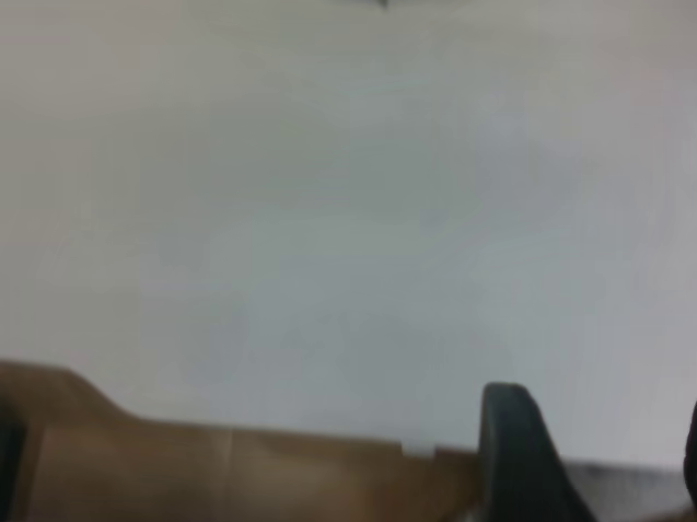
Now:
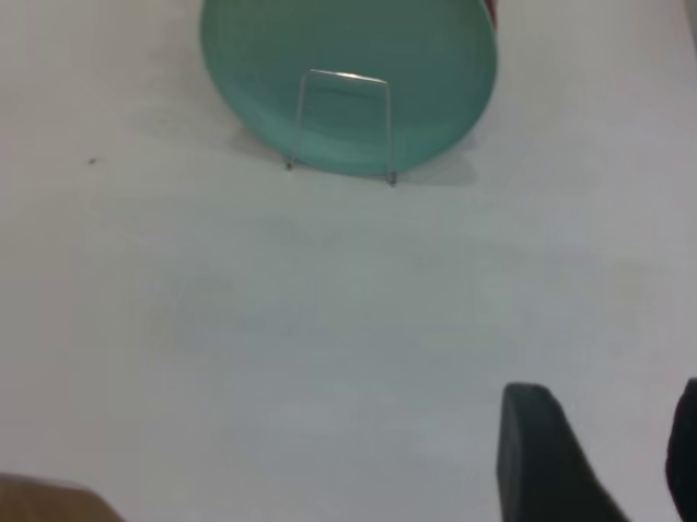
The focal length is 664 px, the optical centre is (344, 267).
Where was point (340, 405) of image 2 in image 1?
[332, 275]
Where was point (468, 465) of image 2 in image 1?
[466, 332]
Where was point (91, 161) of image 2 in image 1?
out of view
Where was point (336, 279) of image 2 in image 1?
[322, 134]
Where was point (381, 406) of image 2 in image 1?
[375, 274]
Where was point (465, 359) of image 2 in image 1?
[465, 220]
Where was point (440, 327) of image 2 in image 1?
[438, 185]
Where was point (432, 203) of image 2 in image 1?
[431, 36]
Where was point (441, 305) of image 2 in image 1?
[440, 160]
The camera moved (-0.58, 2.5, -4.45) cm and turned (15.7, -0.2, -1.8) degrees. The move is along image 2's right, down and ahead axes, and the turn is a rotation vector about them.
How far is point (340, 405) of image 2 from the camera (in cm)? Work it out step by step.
In image 1: (332, 275)
Lens distortion: small
With the camera's turn undone = (332, 275) rotated by (-15.7, 0.2, 1.8) degrees = (331, 462)
Disparity in y = 462 − 405 = 57 px
Pixels from centre = 462 − 267 = 195 px
Depth = (focal length × move down − pixels from centre × move ahead) ÷ disparity = (664 × 2.5 − 195 × (-4.45)) ÷ 57 = (1660 − (-867.75)) ÷ 57 = 2527.75 ÷ 57 = 44.3 cm
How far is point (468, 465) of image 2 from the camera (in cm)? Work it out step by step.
In image 1: (466, 332)
Lens distortion: small
With the camera's turn undone = (466, 332) rotated by (-15.7, 0.2, 1.8) degrees = (472, 530)
Disparity in y = 530 − 465 = 65 px
Pixels from centre = 530 − 267 = 263 px
Depth = (focal length × move down − pixels from centre × move ahead) ÷ disparity = (664 × 2.5 − 263 × (-4.45)) ÷ 65 = (1660 − (-1170.35)) ÷ 65 = 2830.35 ÷ 65 = 43.5 cm
